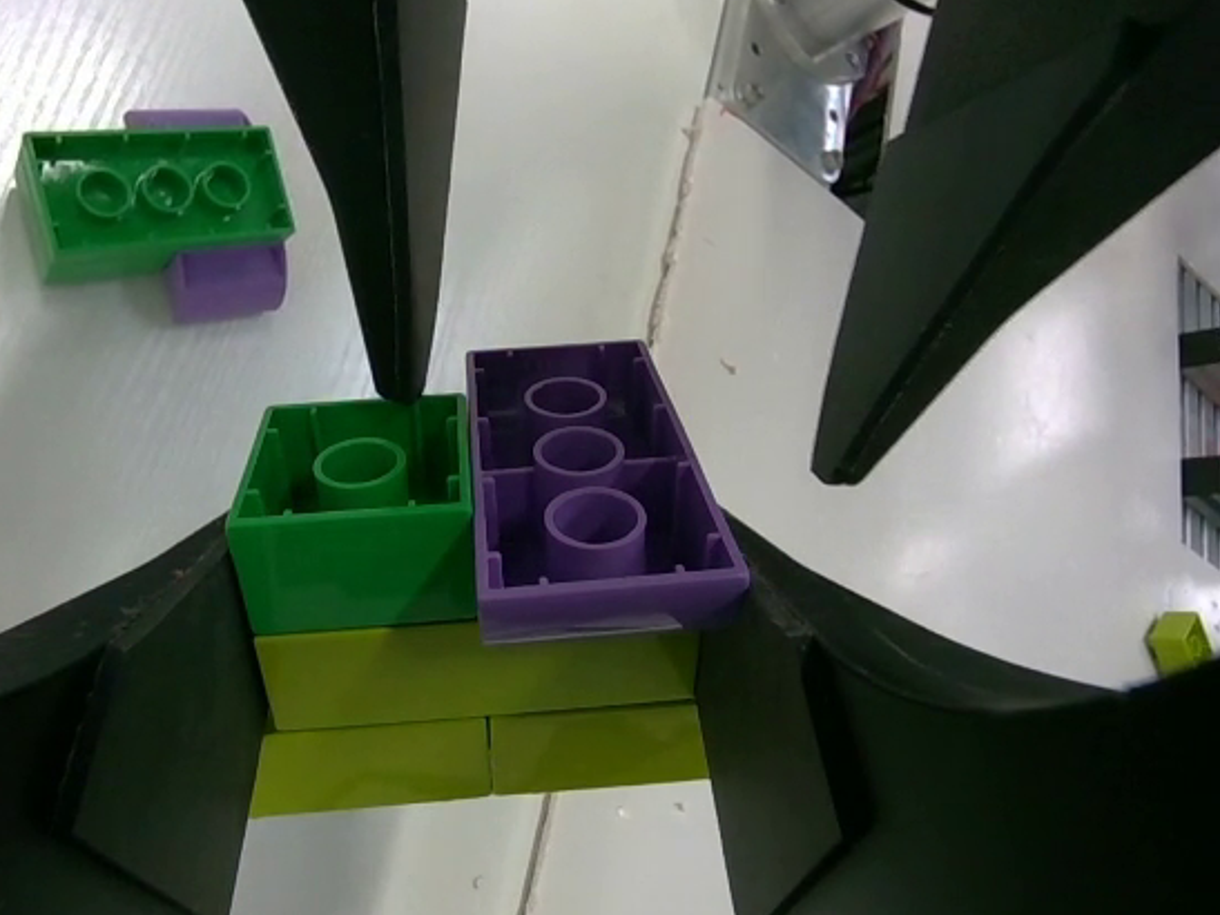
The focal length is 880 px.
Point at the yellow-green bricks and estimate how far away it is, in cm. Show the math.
Location: (469, 684)
Edge pixels: (266, 685), (691, 654)
Apparent span = sqrt((691 - 266)^2 + (685 - 654)^2) = 426 px
True span ≈ 6.3 cm
Depth = focal length * true span / apparent span = 880 * 6.3 / 426 = 13.0 cm
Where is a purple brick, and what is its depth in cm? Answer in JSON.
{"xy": [587, 478], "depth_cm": 12.4}
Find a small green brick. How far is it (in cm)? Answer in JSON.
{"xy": [351, 509], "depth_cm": 12.4}
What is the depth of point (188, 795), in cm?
10.2
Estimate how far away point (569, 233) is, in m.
0.347
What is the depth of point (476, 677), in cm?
12.9
